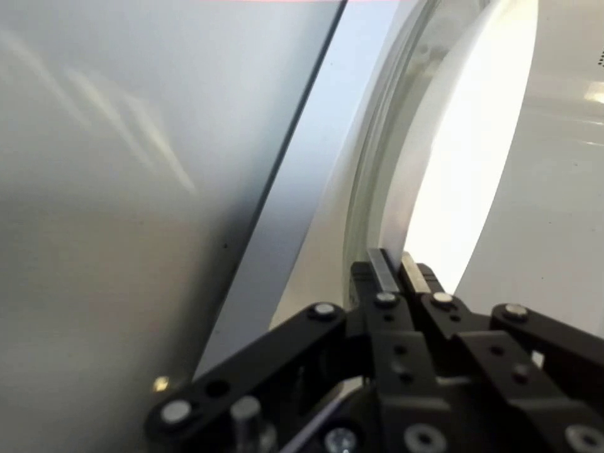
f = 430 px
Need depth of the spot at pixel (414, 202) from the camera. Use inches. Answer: Around 6.4 inches.
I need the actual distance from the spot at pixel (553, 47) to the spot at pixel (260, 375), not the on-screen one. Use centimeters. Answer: Around 38.8 centimeters.
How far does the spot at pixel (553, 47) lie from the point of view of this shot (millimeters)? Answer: Around 358 millimeters.
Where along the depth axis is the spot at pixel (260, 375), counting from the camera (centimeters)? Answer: Around 9.4 centimeters.
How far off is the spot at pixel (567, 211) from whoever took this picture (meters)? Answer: Around 0.405 meters.
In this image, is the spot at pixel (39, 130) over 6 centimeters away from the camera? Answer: Yes.
